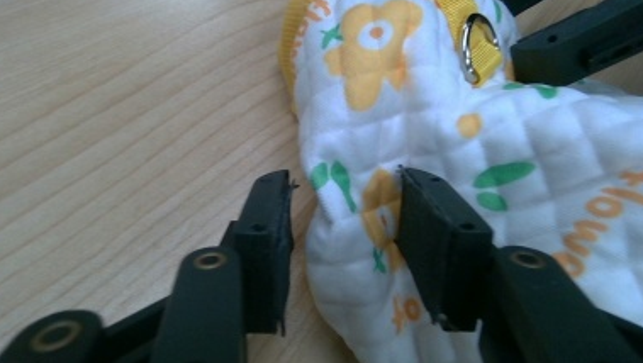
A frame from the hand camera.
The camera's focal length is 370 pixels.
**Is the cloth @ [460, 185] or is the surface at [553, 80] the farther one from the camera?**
Farther: the surface at [553, 80]

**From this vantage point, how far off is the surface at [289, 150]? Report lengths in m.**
Around 0.142 meters.

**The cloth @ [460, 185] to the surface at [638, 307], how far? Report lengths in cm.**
That's roughly 3.9 centimeters.

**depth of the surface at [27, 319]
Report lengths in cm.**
That's 10.1 centimeters.

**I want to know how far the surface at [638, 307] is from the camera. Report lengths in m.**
Depth: 0.071 meters.

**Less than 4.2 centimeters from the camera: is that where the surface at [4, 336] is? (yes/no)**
No

